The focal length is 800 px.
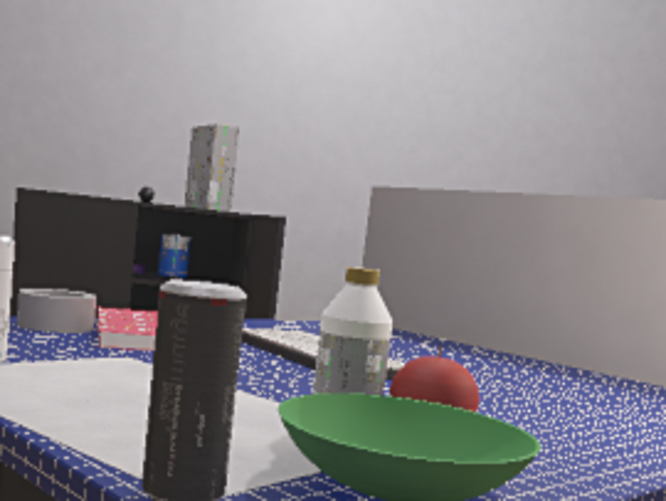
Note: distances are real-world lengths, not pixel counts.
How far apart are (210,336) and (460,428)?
10.32 inches

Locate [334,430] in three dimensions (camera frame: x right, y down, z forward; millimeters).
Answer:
(1, 144, 626)

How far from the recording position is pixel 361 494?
1.772 feet

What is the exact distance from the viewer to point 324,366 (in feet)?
2.33

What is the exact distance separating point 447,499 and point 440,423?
0.446ft

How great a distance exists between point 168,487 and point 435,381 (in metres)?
0.30

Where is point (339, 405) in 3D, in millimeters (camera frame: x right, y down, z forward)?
(4, 128, 644)

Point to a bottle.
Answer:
[353, 339]

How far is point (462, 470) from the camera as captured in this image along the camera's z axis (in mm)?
487

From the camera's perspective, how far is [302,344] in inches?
44.36

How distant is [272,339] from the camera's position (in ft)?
3.74

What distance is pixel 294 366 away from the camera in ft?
3.38

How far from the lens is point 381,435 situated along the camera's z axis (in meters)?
0.64

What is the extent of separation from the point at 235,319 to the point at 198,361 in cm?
3.4

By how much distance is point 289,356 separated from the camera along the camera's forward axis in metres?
1.07

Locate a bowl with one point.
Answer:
(410, 438)
